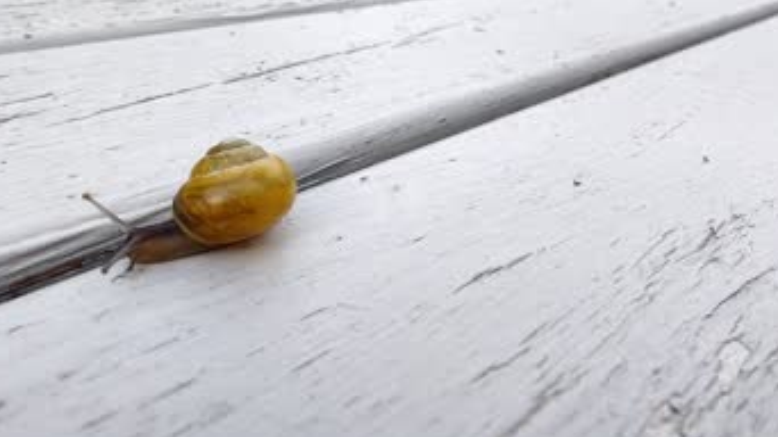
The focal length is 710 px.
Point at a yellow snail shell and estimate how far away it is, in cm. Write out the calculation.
Position in the image: (233, 194)
Opposite edges: (178, 224), (287, 165)
Span in pixels = √((287 - 178)² + (224 - 165)²) = 124 px
Physical span ≈ 1.9 cm
Distance from the camera = focal length × physical span / span in pixels = 710 × 1.9 / 124 = 10.9 cm
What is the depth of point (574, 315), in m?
0.10
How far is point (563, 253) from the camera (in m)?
0.11
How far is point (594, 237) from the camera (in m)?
0.11
